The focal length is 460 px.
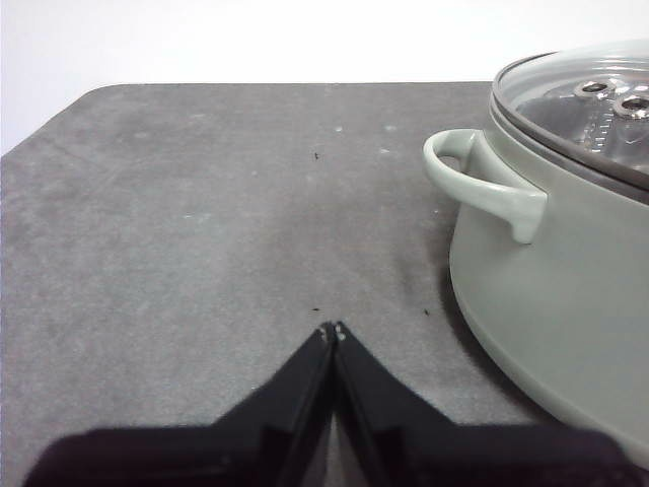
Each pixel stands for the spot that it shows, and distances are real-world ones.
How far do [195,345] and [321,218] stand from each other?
16.5cm

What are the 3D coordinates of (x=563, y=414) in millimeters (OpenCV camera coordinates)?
(105, 77, 210)

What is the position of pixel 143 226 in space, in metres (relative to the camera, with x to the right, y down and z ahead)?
(-0.159, -0.015, 0.390)

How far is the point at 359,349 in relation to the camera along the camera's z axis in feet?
0.367

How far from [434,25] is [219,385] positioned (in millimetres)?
645

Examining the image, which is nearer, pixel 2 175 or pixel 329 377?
pixel 329 377

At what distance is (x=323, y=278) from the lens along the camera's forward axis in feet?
1.096

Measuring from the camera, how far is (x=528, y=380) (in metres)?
0.222

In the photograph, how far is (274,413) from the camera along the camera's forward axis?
0.082 m

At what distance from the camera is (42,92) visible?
725mm

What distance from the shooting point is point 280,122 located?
0.598 metres

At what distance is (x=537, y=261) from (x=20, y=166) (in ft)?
1.682

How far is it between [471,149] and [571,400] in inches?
5.00

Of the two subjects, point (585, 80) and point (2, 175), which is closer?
point (585, 80)

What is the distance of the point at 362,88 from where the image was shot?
71.7 centimetres

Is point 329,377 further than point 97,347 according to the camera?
No

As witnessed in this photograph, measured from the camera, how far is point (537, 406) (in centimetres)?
24.6

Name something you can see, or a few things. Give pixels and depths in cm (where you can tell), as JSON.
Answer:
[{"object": "glass lid", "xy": [588, 101]}, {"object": "sage-green steamer", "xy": [558, 285], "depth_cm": 19.3}]
